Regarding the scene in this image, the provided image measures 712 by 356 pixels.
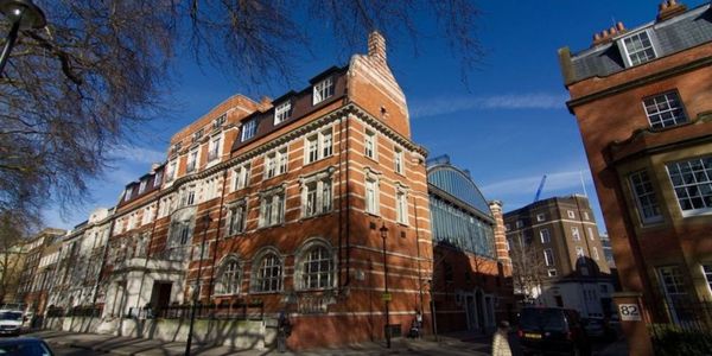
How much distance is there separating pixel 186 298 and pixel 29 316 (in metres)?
24.9

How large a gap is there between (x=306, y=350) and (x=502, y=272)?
92.5 feet

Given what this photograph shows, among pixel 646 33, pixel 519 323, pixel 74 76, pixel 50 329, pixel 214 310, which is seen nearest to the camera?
pixel 74 76

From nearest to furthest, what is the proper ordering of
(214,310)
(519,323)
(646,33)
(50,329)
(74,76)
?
(74,76), (519,323), (646,33), (214,310), (50,329)

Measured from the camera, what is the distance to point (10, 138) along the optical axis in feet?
35.0

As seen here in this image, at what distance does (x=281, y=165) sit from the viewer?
78.0 ft

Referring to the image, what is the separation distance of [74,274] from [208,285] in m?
32.0

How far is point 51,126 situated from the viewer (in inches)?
344

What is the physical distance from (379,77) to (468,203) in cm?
1660

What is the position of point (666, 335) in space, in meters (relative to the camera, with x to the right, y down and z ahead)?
(8.90, 4.51, 10.10)

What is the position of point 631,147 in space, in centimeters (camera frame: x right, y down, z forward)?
(1159, -127, 1480)

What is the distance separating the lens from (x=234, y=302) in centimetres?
2223

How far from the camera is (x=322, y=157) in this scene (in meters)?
21.2

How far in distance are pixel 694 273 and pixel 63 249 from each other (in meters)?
67.2

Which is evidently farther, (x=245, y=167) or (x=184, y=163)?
(x=184, y=163)

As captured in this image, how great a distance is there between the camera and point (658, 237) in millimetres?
13711

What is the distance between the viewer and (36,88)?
26.1ft

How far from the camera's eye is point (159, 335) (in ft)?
65.1

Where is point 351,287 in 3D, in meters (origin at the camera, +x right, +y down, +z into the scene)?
(-0.20, 5.38, 17.28)

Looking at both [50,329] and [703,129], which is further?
[50,329]

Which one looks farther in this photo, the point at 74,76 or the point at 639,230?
the point at 639,230

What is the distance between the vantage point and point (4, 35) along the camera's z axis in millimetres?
7445

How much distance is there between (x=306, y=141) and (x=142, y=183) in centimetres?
2839
